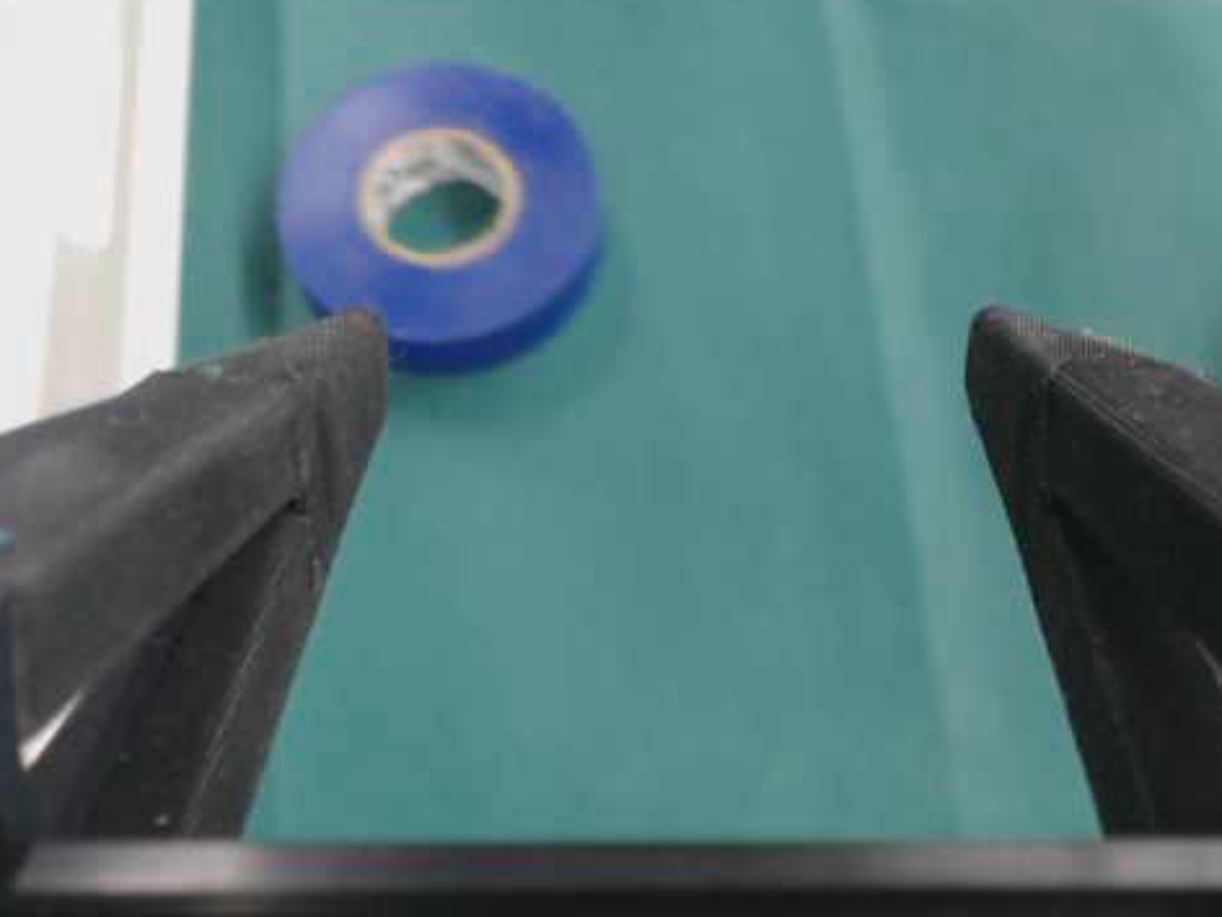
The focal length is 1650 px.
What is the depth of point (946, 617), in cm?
35.4
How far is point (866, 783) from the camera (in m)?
0.337
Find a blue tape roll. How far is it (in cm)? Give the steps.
Location: (415, 128)
Edge pixels: (336, 103), (558, 325)
Span in pixels = sqrt((558 - 336)^2 + (325 - 103)^2) = 314 px
Actual span ≈ 7.9 cm
Depth = focal length * actual span / span in pixels = 1650 * 7.9 / 314 = 41.5 cm
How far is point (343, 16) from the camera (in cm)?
43.5
